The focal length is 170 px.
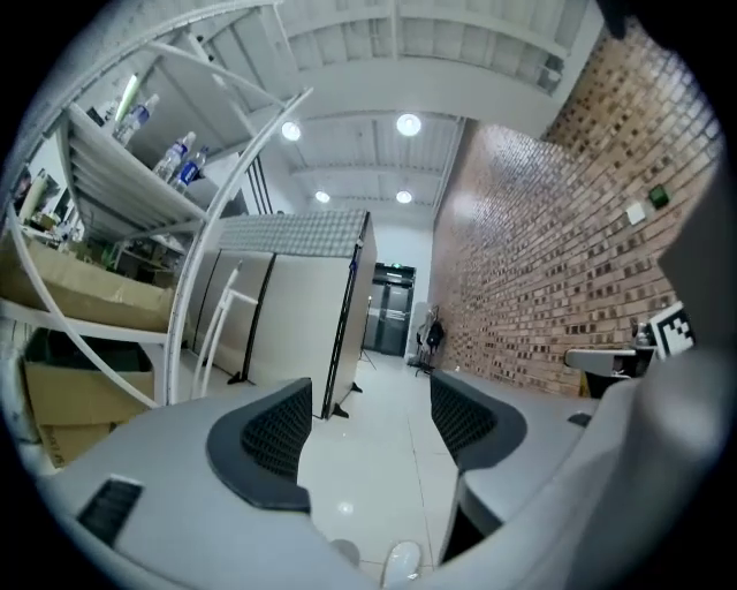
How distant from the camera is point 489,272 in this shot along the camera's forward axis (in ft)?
6.247

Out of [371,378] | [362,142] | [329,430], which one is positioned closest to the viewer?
[329,430]

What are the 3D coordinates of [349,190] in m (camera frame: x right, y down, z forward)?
(-0.820, -4.011, 6.359)

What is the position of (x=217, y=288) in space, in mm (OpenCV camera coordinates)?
(-1810, -28, 1670)

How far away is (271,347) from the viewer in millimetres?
1395

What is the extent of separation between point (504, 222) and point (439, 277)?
10.054ft

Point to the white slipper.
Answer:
[400,565]

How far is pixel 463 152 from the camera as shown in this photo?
9.986ft

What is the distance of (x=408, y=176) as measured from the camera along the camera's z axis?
5243 millimetres

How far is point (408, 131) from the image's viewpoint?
2.977 m

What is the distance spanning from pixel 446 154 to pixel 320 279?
5538 mm

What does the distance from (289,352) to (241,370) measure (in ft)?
2.036

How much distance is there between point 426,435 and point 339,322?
117.1 centimetres

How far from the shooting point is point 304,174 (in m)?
5.488

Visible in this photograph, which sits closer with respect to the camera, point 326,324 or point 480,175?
point 326,324

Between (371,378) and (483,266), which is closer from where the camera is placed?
(483,266)

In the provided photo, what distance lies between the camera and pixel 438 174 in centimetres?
486.2

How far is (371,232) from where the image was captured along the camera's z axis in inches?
66.88
